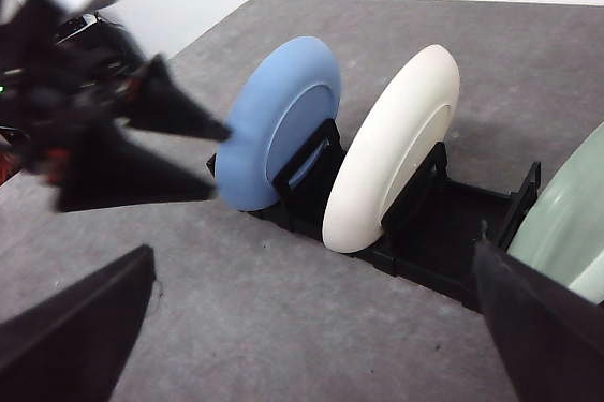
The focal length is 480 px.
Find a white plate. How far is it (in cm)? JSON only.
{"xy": [409, 118], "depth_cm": 35.9}
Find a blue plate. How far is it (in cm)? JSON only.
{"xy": [290, 95], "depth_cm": 45.4}
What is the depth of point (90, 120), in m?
0.314
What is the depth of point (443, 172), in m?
0.486
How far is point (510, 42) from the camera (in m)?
0.672
